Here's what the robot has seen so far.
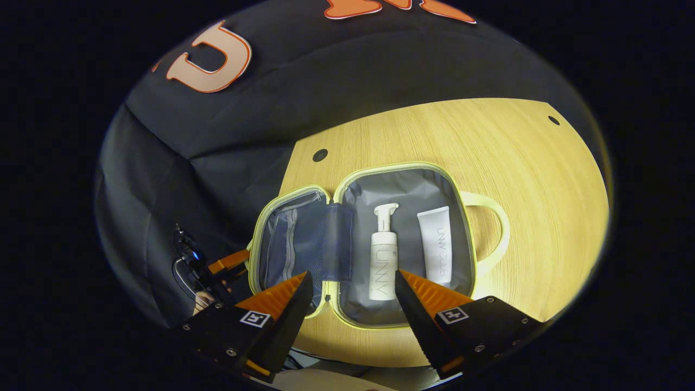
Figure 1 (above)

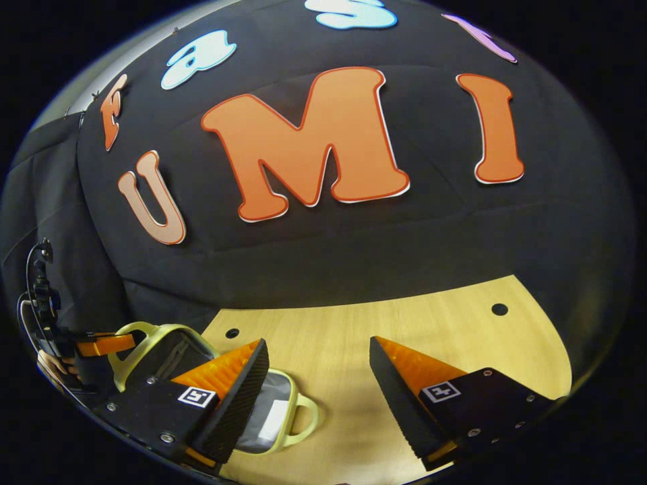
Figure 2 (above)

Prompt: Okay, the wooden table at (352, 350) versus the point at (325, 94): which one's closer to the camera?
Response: The point at (325, 94)

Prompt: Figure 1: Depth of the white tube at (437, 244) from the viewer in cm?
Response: About 25 centimeters

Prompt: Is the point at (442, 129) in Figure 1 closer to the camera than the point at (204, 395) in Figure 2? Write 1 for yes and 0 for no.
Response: 0

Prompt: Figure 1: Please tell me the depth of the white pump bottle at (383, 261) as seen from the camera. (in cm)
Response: About 26 centimeters

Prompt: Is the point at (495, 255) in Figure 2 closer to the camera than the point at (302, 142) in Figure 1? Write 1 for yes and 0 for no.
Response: 1

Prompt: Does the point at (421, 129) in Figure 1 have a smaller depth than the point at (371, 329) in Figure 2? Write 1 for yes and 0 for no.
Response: 1

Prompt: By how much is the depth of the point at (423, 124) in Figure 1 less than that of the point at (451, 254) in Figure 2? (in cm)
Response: 8 centimeters

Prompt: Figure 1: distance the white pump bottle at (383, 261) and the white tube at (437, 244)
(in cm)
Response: About 9 centimeters

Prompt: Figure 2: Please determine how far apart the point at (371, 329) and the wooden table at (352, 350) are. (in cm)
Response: About 9 centimeters

